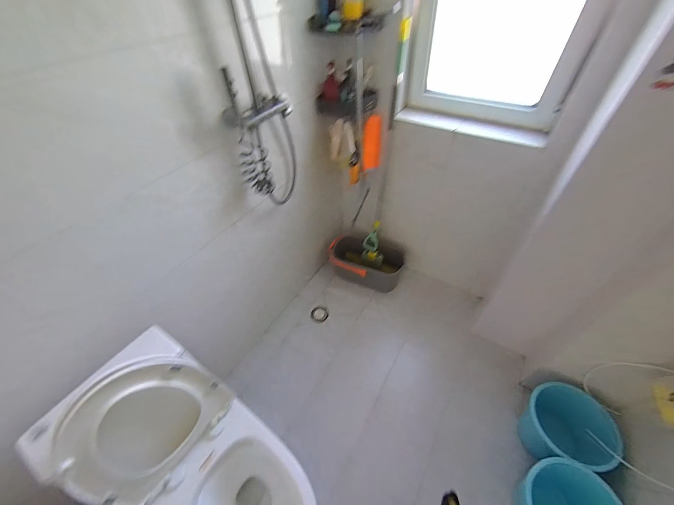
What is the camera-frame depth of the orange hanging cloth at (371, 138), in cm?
139.2
